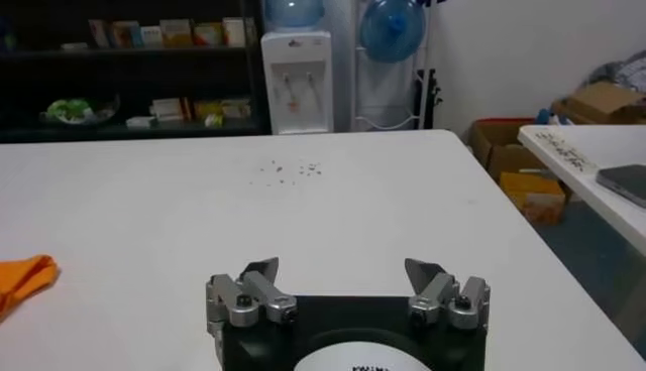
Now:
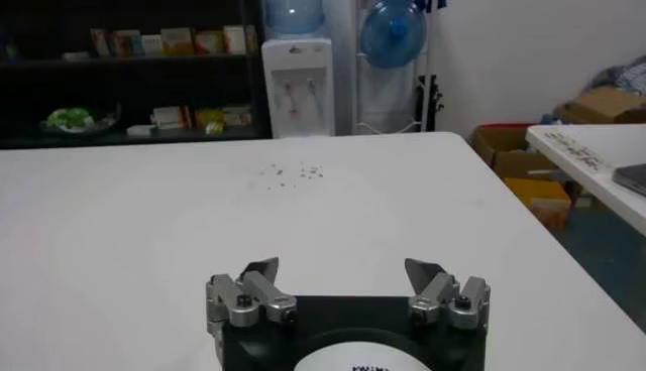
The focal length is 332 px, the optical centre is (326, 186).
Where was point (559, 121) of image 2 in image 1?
[556, 117]
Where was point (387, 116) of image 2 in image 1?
[385, 110]
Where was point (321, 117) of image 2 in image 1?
[320, 111]
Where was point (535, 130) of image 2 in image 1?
[527, 130]
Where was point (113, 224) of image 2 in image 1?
[119, 219]
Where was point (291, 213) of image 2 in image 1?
[290, 209]
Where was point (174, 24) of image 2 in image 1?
[173, 16]
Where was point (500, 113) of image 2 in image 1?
[498, 108]
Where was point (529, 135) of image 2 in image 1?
[521, 135]
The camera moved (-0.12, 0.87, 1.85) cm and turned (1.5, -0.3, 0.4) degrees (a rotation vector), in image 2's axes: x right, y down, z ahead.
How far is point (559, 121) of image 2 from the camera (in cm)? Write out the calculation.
Match in image 1: (556, 117)
Lens distortion: small
With the camera's turn undone = (556, 117) rotated by (-1.5, 0.3, -0.4) degrees = (557, 124)
Shift in y = 124 − 121 = 3 px, too small to triangulate
Depth by eye ≈ 161.1 cm
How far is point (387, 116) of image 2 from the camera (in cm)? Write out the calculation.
Match in image 1: (385, 110)
Lens distortion: small
With the camera's turn undone = (385, 110) rotated by (-1.5, 0.3, -0.4) degrees = (386, 119)
Shift in y = 119 − 116 = 3 px, too small to triangulate
Depth by eye ≈ 189.1 cm
